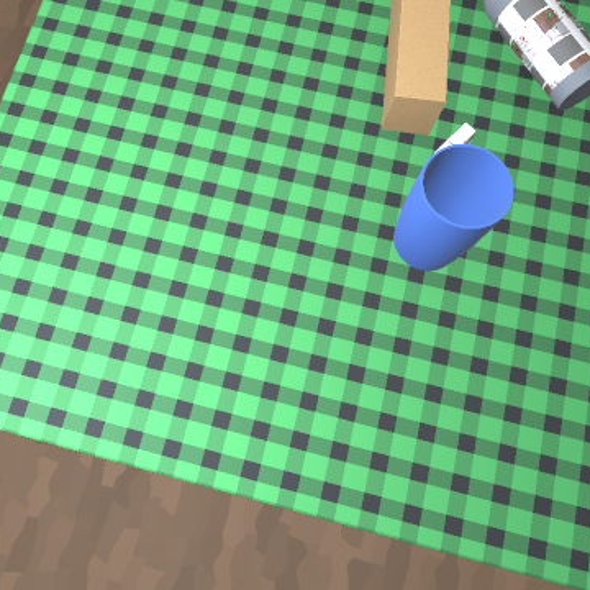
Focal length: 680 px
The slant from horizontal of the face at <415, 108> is 90 degrees.
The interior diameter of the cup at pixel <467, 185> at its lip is 6.6 cm.
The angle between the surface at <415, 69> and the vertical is 90 degrees.
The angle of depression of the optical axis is 72 degrees.
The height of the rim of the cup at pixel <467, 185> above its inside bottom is 10.8 cm.
